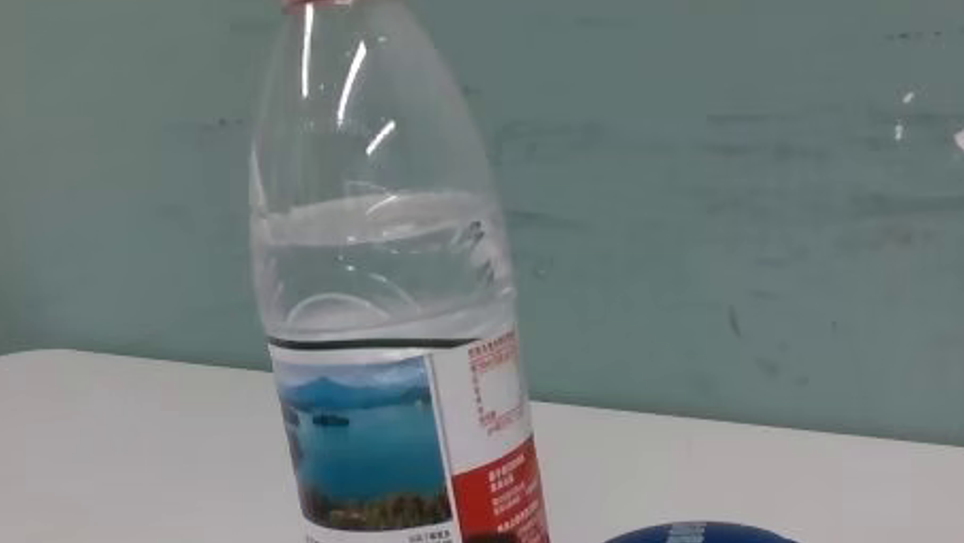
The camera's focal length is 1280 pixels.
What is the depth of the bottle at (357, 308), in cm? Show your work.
Real size ≈ 6.1 cm
Edge pixels: (262, 323), (513, 286)
Apparent size = √((513 - 262)² + (323 - 286)²) = 254 px
Distance = focal length · real size / apparent size = 1280 · 6.1 / 254 = 30.7 cm
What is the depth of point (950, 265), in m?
0.516
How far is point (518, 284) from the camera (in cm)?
66.9
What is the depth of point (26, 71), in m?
0.917
